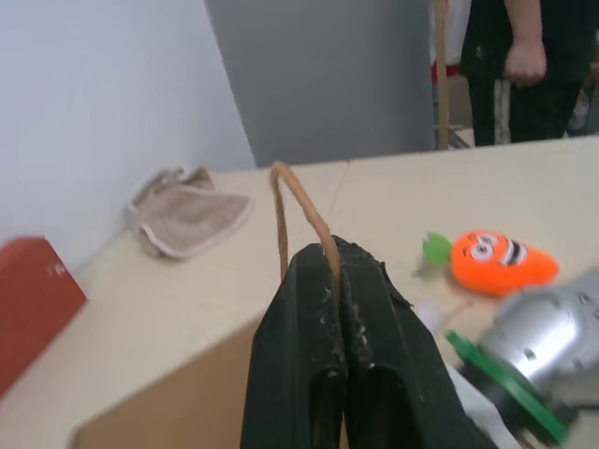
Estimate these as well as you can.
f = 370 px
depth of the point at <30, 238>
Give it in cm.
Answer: 46 cm, roughly.
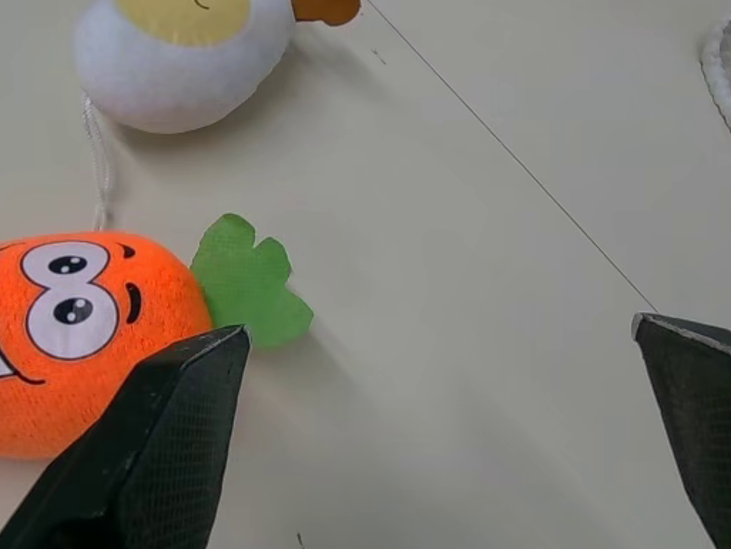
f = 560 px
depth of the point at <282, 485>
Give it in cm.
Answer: 19 cm, roughly.
